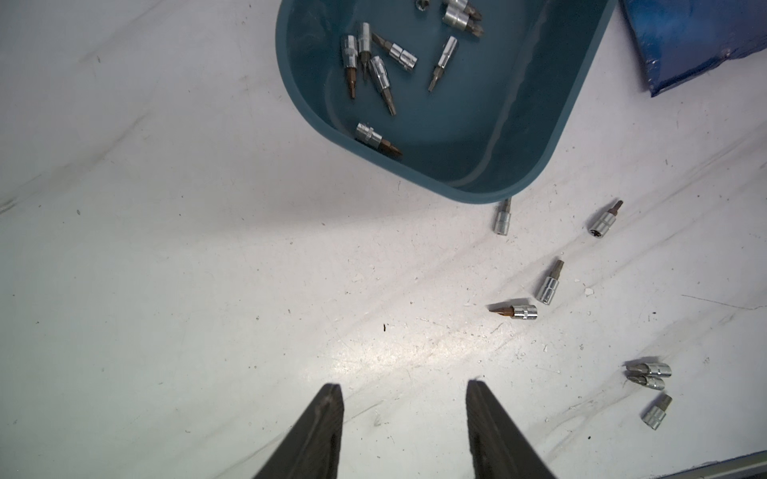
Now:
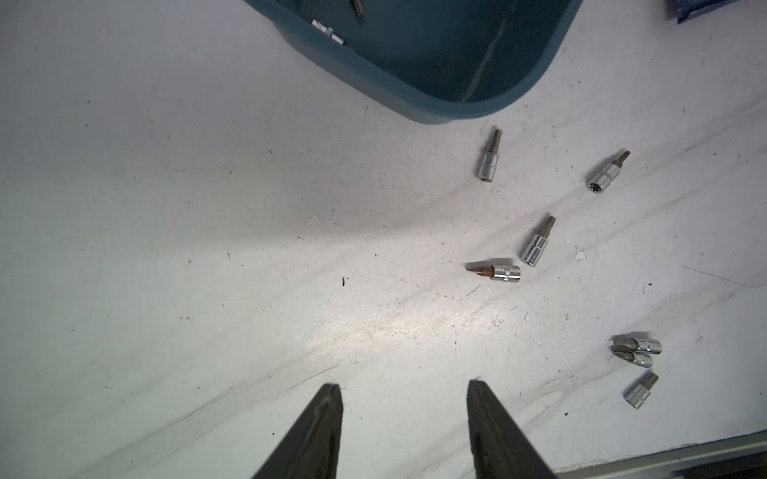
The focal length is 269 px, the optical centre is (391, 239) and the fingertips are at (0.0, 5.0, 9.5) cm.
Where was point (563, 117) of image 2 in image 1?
[562, 177]
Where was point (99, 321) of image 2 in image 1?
[182, 374]
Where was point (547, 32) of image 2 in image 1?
[545, 135]
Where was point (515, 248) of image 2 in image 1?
[530, 289]
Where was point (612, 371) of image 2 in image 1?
[628, 395]
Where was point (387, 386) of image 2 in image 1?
[425, 419]
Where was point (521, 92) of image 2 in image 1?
[529, 181]
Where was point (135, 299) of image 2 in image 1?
[212, 353]
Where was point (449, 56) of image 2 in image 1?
[463, 138]
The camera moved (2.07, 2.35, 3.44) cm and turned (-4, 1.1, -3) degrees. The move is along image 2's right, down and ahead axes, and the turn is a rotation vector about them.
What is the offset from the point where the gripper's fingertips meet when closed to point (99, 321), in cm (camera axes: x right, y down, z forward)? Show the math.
Match in image 1: (182, 374)
Lens distortion: small
Without the rotation = (182, 374) rotated by (4, -1.1, 3) degrees = (174, 342)
Disparity in x = 174 - 99 = 75 px
Pixels from centre = 174 - 391 = -217 px
Depth = (focal length × move right - pixels from centre × move ahead) / disparity = (269 × 2.07 - (-217) × 3.44) / 75 = (556.83 - (-746.48)) / 75 = 1303.31 / 75 = 17.4 cm
Right of the camera ≈ -19.0 cm
Down from the camera ≈ 5.0 cm
Offset = (right, down, depth) - fingertips = (-19.0, 5.0, 17.4) - (0.0, 5.0, 9.5) = (-19.0, 0.0, 7.9) cm
Would closing now pinch that exact spot? no
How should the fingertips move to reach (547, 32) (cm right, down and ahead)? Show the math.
Match in image 1: (545, 135)
Lens distortion: small
Without the rotation = (545, 135) rotated by (4, -1.1, 3) degrees = (548, 122)
Disparity in y = 122 - 32 = 90 px
Pixels from centre = 122 - 239 = -117 px
Depth = (focal length × move down - pixels from centre × move ahead) / disparity = (269 × 2.35 - (-117) × 3.44) / 90 = (632.15 - (-402.48)) / 90 = 1034.63 / 90 = 11.5 cm
Right of the camera ≈ 6.7 cm
Down from the camera ≈ -8.3 cm
Offset = (right, down, depth) - fingertips = (6.7, -8.3, 11.5) - (0.0, 5.0, 9.5) = (6.7, -13.3, 2.0) cm
Would closing now pinch that exact spot? no
